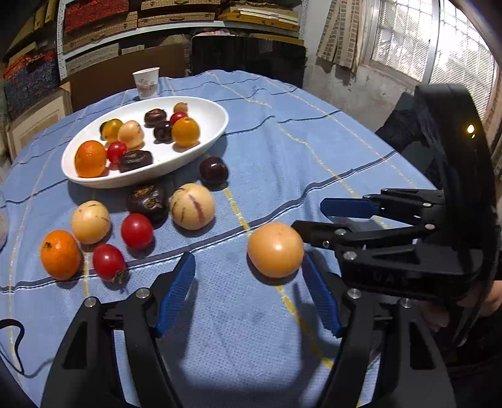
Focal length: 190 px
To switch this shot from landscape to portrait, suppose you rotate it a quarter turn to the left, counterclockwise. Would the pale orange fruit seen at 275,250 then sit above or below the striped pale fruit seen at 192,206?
above
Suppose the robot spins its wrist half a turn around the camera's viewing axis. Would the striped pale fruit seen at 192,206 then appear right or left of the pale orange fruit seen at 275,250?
right
